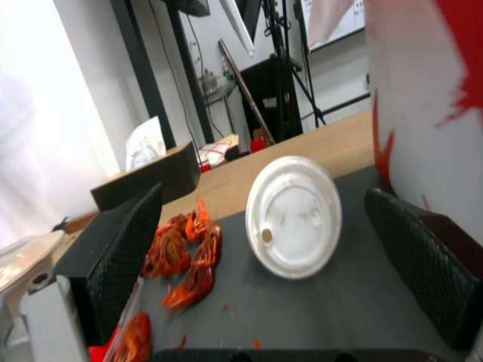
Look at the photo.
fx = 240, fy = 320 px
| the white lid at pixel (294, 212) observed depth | 0.225 meters |
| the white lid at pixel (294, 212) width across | 0.089 meters |
